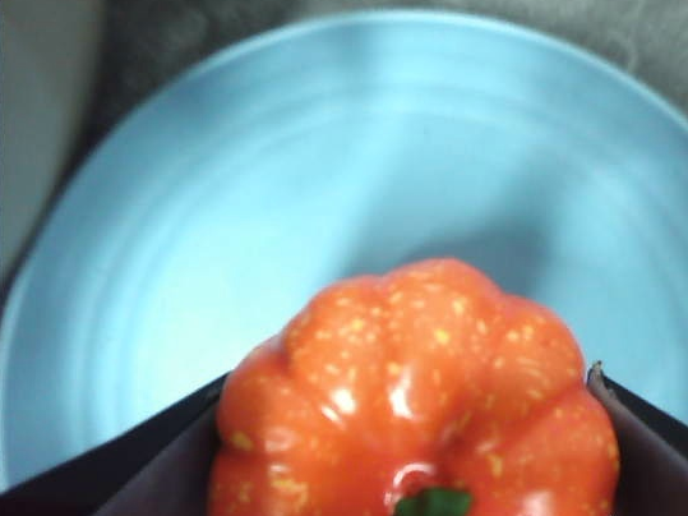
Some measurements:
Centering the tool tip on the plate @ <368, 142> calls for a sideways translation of 13 millimetres to the left.
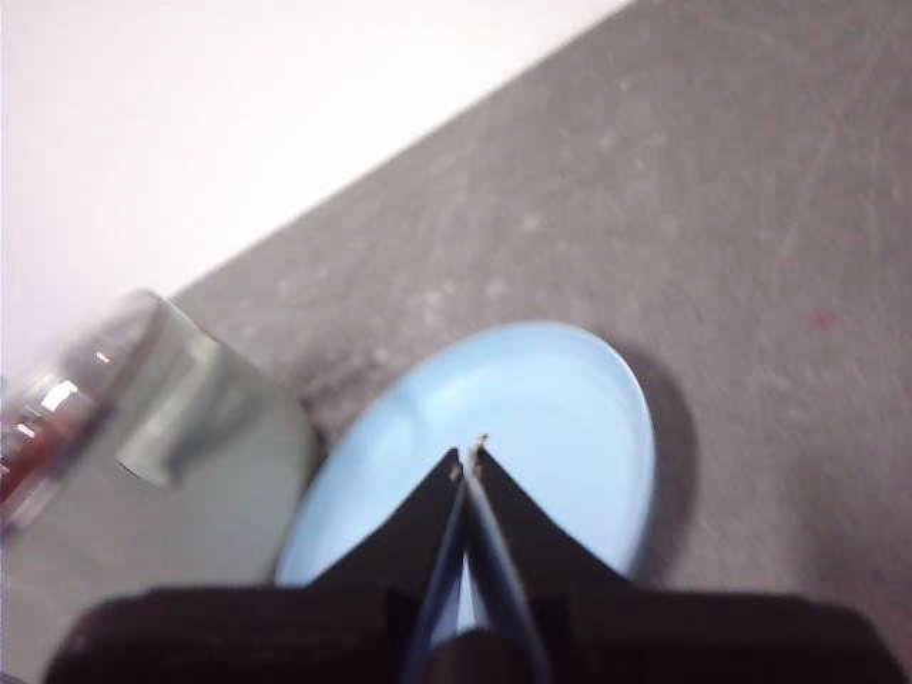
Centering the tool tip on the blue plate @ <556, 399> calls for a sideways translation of 45 millimetres to the right.
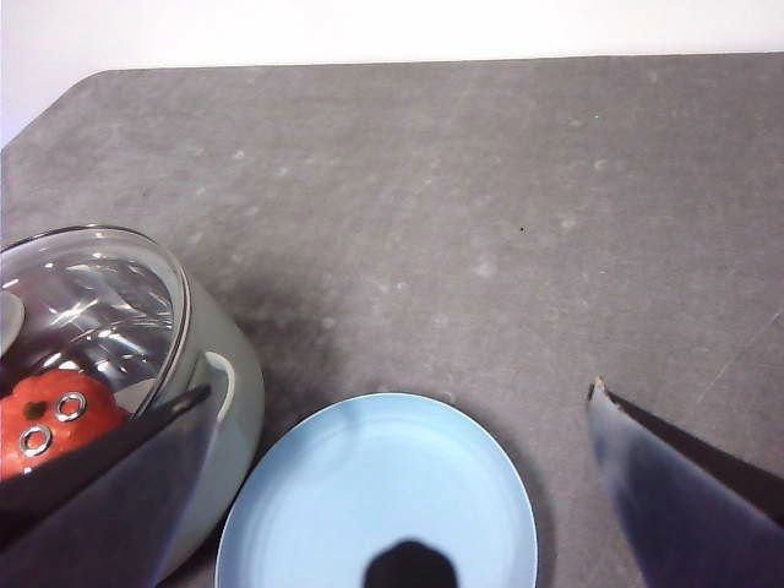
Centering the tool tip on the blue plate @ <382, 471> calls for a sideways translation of 13 millimetres to the left.
